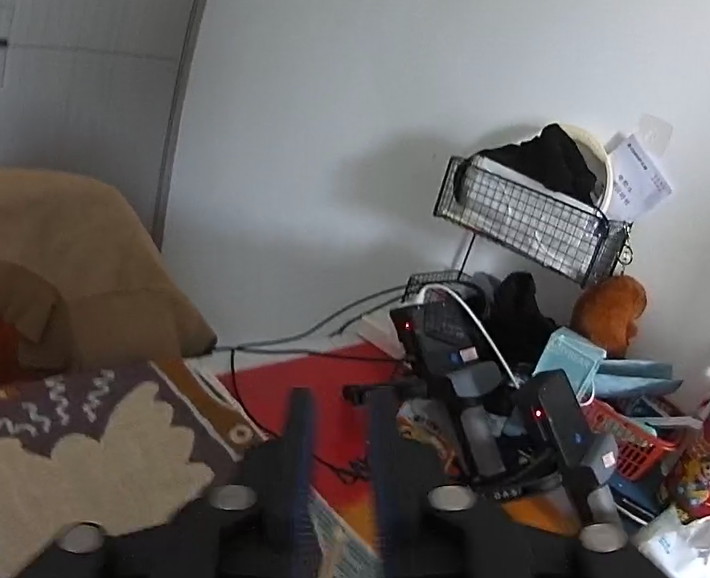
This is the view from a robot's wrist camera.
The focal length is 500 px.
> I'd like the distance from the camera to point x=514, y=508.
48.1 cm
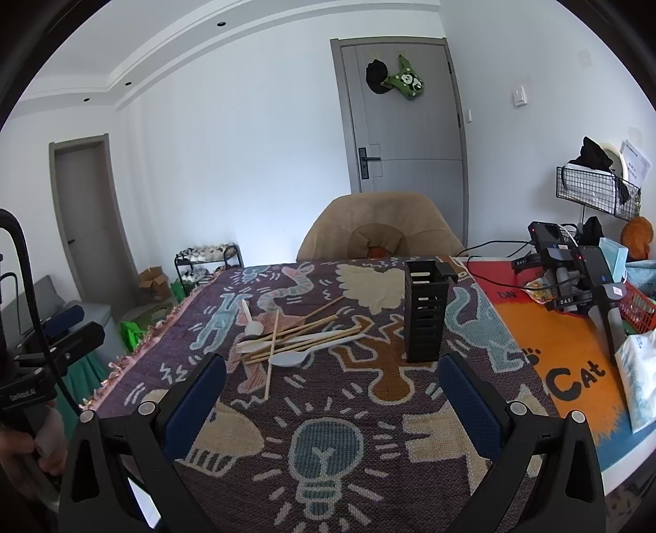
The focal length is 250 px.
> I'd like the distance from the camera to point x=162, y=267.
235.6 cm
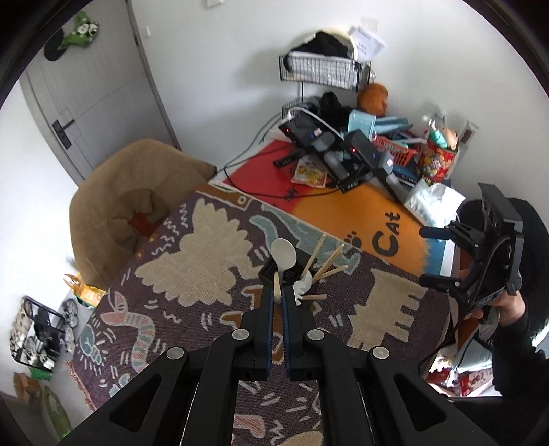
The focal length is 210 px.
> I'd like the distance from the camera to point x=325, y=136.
48.0 cm
